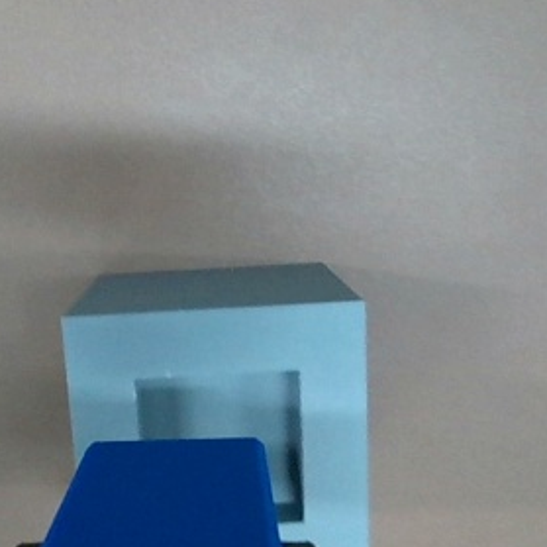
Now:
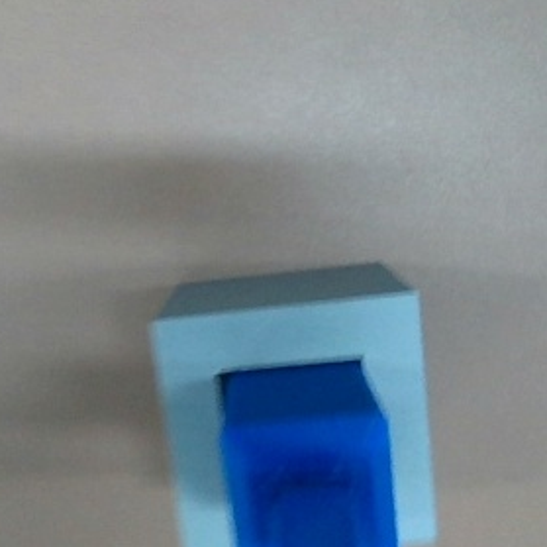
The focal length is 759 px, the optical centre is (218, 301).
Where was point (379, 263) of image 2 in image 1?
[321, 264]
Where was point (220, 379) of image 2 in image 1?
[138, 387]
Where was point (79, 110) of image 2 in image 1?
out of view
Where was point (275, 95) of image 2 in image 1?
[218, 70]
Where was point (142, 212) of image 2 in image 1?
[62, 191]
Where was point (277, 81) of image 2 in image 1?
[221, 55]
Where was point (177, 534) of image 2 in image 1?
out of view
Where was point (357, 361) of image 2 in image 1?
[294, 374]
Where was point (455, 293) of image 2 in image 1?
[399, 300]
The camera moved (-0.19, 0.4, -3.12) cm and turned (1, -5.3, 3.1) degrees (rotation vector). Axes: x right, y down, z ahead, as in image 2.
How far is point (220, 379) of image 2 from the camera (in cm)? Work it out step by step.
In image 1: (138, 387)
Lens distortion: small
Corrected for the turn = (138, 387) rotated by (-1, 5.3, -3.1) degrees = (213, 402)
Parallax in y = 402 - 379 = 23 px
Pixels from centre = 402 - 301 = 101 px
Depth = (focal length * move down - pixels from centre * move ahead) / parallax = (759 * 0.4 - 101 * (-3.12)) / 23 = (303.6 - (-315.12)) / 23 = 618.72 / 23 = 26.9 cm
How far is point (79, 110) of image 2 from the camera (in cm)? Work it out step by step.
In image 1: out of view, so can't triangulate
Estimated depth ~ 32.5 cm
